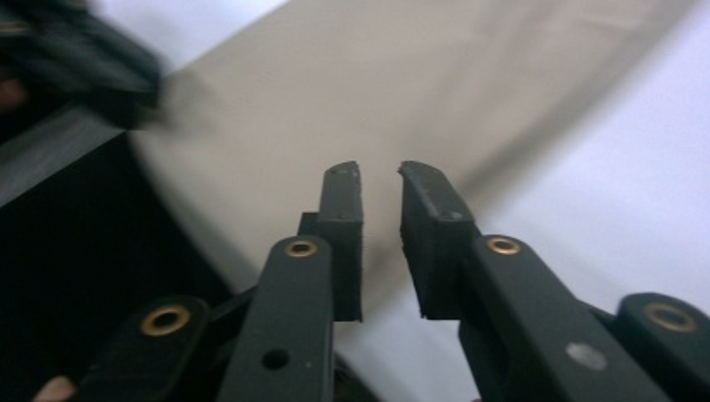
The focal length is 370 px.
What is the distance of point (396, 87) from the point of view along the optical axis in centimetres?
18.1

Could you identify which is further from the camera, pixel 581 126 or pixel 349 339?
pixel 581 126

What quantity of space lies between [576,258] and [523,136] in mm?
57

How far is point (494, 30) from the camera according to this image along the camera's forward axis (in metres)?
0.20

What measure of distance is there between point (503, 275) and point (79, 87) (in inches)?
6.43

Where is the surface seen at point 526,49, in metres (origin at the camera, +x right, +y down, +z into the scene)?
(0.088, -0.078, 0.186)

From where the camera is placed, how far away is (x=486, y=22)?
20.1 centimetres

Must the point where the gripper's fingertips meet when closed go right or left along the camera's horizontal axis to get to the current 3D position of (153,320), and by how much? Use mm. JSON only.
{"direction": "left", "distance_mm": 42}

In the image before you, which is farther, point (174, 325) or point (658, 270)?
point (658, 270)

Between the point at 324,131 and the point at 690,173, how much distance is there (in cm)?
14.9

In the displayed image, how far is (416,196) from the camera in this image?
8.6 centimetres

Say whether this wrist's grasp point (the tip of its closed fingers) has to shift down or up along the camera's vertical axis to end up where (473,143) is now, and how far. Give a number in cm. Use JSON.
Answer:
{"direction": "up", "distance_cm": 3.1}

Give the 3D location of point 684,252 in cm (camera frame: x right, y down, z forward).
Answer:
(11.3, 1.8, 12.4)

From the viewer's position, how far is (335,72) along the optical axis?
7.55 inches

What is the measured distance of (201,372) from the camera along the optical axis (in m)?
0.06

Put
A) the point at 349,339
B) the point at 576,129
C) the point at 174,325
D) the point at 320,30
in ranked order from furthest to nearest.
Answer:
the point at 320,30, the point at 576,129, the point at 349,339, the point at 174,325

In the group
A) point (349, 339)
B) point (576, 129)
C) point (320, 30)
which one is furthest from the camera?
point (320, 30)

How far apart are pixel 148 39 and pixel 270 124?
124 mm

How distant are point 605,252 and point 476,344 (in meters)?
0.09

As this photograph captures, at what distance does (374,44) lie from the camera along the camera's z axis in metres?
0.20

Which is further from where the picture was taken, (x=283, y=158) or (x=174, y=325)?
(x=283, y=158)

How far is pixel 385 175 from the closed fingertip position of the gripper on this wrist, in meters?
0.04

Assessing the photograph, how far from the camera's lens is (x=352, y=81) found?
0.612ft

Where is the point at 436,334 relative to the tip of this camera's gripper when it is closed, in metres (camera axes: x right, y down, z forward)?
(0.018, 0.037, 0.005)

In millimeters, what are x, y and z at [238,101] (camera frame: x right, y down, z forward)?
(-60, -51, 188)

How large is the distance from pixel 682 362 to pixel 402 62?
17.1 cm

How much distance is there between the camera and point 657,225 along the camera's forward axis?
0.13m
